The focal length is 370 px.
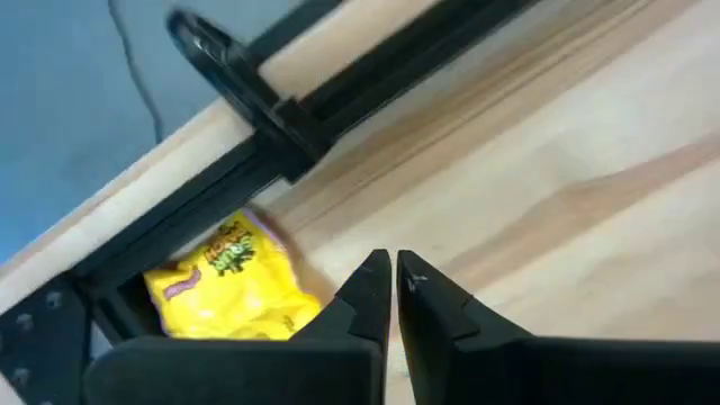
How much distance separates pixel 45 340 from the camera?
0.550 feet

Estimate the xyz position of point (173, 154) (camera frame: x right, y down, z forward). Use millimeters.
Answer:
(-79, -21, 152)

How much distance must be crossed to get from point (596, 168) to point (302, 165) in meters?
0.12

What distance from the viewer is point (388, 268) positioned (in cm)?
9.1

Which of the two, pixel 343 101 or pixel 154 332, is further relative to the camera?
pixel 154 332

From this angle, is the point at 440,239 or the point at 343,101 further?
the point at 440,239

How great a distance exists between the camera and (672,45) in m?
0.14

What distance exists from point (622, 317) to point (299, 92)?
0.553ft

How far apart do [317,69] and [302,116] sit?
0.03 meters

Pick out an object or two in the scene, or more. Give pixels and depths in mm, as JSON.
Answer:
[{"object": "black frame rail", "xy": [281, 113], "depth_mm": 130}]

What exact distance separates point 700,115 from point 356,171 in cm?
13.8

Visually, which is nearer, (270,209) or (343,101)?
(343,101)

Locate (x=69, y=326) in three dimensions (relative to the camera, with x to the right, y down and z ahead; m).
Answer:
(-0.134, 0.056, 0.165)

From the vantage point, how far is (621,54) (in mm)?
141

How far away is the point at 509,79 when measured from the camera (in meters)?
0.15

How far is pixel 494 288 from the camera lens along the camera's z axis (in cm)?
16.2

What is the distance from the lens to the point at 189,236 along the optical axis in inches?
6.09

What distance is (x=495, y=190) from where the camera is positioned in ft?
0.51
